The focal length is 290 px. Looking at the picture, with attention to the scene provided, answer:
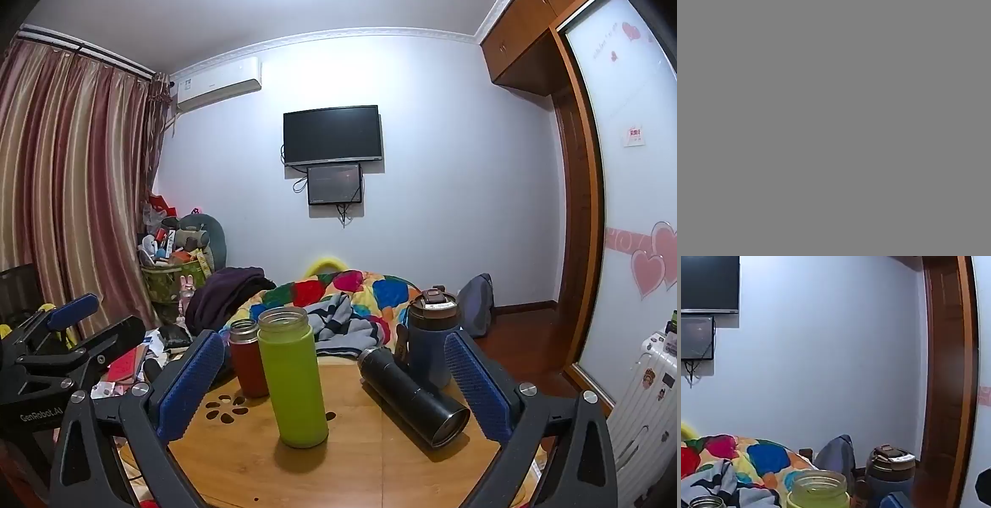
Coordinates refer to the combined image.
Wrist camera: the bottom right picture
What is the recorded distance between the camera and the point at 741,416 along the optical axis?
1950 millimetres

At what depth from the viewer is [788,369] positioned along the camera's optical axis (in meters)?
2.104

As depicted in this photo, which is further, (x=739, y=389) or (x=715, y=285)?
(x=739, y=389)

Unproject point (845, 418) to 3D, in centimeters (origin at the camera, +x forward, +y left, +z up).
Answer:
(236.7, -8.2, -28.9)

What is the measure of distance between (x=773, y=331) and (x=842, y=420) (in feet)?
2.898

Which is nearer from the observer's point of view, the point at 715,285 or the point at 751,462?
the point at 751,462

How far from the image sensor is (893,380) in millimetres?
2598

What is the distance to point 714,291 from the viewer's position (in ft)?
5.757

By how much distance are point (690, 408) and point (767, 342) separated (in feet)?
2.336

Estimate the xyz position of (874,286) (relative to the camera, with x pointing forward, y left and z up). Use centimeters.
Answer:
(246.4, -36.5, 83.3)

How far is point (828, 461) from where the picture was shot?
6.748 ft

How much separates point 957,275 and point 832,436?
70.53 inches

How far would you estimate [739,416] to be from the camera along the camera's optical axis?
1941mm

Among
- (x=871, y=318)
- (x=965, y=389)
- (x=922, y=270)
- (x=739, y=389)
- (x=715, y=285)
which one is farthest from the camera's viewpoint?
(x=922, y=270)

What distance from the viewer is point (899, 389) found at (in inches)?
103.89

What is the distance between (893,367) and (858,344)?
16.93 inches

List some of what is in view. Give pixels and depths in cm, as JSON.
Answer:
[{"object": "colourful quilt", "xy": [681, 464], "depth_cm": 83.8}]

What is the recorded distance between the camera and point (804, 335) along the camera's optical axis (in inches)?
84.73
